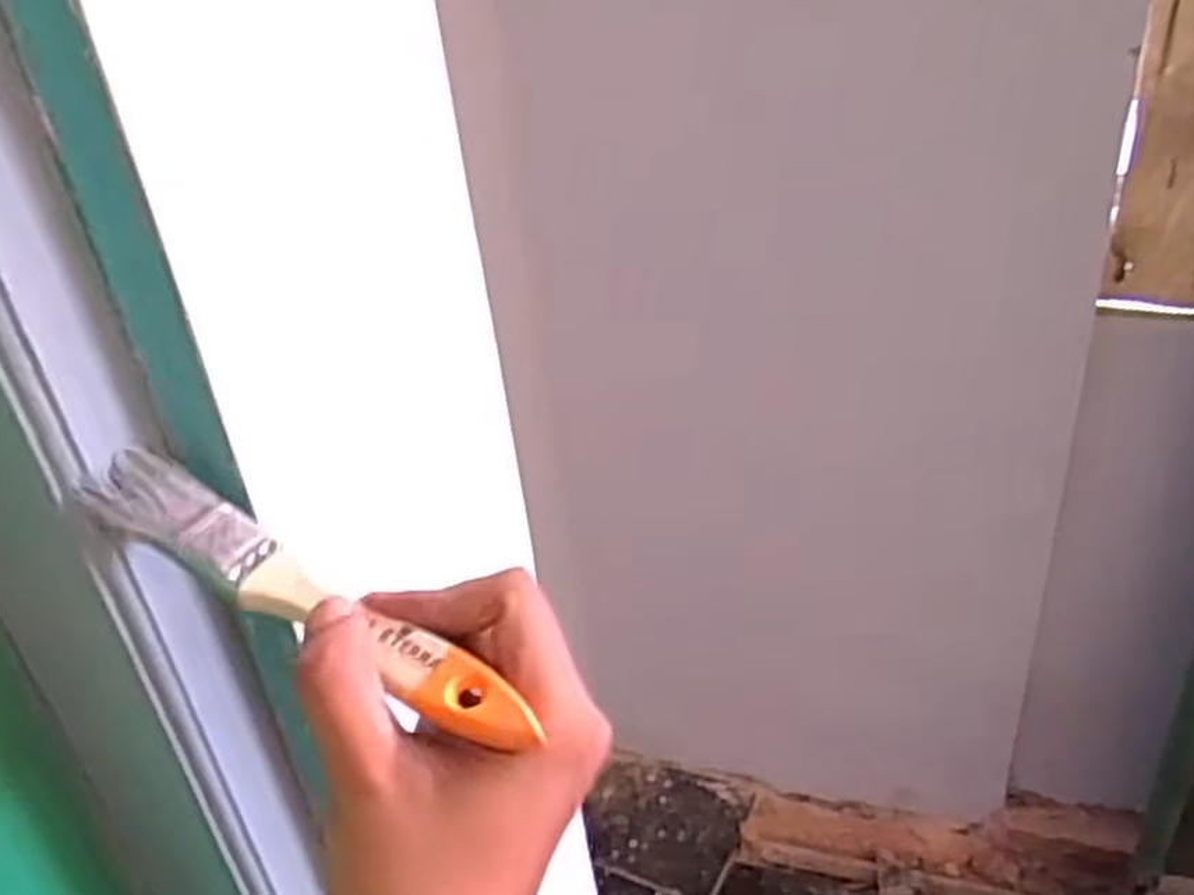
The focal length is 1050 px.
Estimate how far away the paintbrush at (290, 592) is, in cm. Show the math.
Edges: (100, 472), (545, 739)
Real size across the line of sight ~ 15.7 cm
Size in pixels = sqrt((545 - 100)**2 + (739 - 472)**2) = 519 px
Depth = focal length * real size / size in pixels = 1050 * 15.7 / 519 = 31.8 cm
